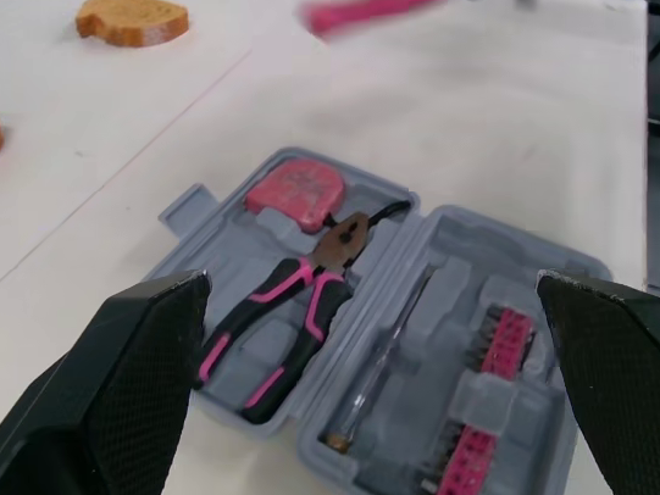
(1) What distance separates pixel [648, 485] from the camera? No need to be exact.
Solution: about 7 centimetres
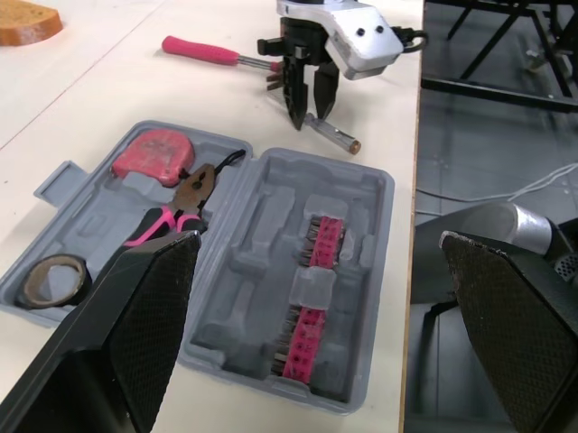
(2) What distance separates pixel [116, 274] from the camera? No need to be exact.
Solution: about 7 centimetres
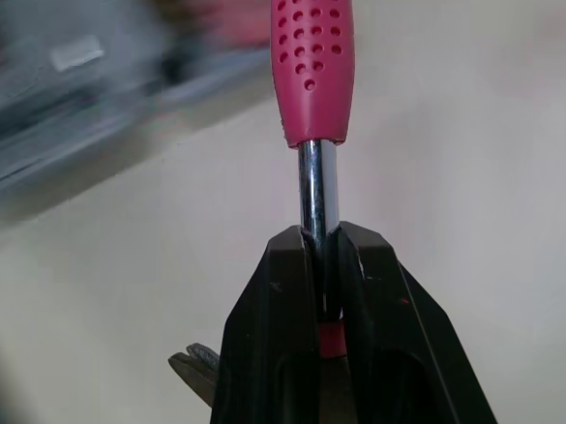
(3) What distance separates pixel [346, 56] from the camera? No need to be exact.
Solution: about 10 centimetres
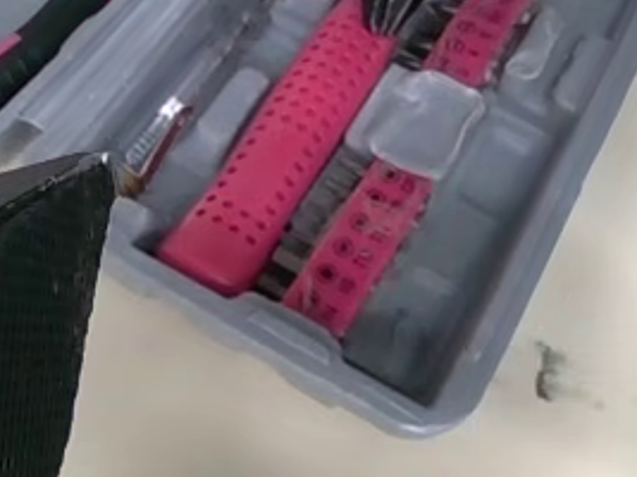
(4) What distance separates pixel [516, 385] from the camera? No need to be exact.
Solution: about 24 centimetres
